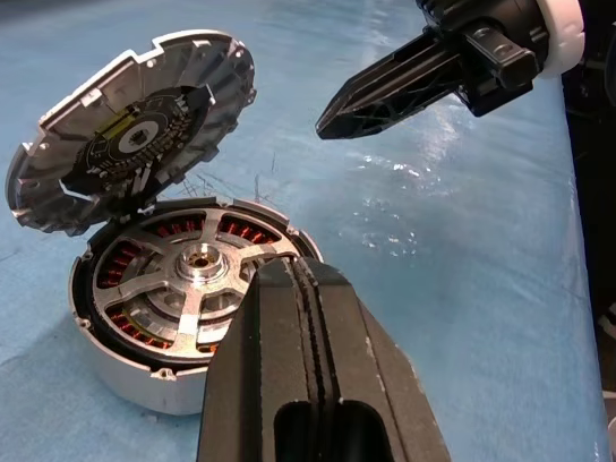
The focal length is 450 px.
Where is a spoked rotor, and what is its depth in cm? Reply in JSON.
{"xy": [195, 283], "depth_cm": 16.6}
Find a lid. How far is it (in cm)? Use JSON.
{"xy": [136, 131], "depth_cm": 15.1}
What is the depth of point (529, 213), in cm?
27.8
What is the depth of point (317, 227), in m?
0.246
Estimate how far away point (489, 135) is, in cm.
36.5
